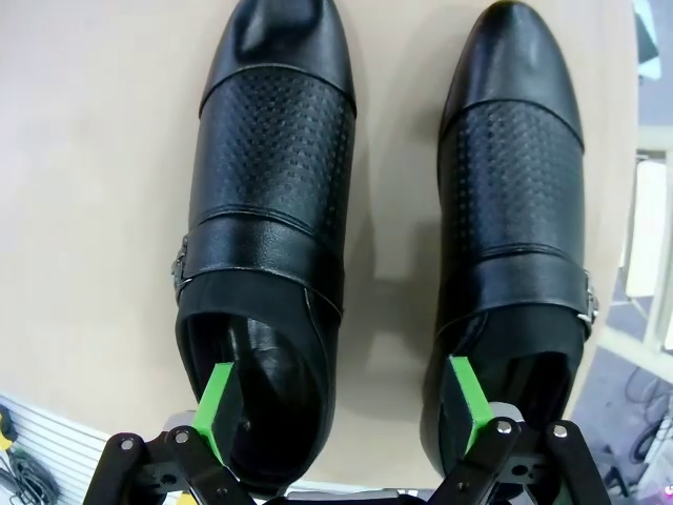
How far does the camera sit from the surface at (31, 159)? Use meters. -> ~0.224 m
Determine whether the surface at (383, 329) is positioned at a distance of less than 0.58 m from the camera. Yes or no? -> yes
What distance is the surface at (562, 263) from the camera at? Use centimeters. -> ~14.0 cm
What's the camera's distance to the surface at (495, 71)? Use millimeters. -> ~157 mm
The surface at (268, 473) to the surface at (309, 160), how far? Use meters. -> ~0.142 m
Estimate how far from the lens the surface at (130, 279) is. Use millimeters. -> ~243 mm
